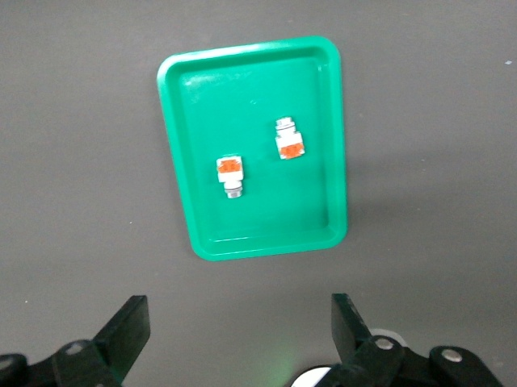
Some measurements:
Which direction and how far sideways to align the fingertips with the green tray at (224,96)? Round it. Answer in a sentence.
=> That's 5 cm left.
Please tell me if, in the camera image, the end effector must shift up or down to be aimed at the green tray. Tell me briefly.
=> Up, in its own frame.
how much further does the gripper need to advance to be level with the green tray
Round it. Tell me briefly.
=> Something like 34 cm.
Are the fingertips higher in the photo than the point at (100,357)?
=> Yes.
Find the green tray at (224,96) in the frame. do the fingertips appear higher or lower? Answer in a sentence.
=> In the frame, the fingertips appear lower than the green tray at (224,96).
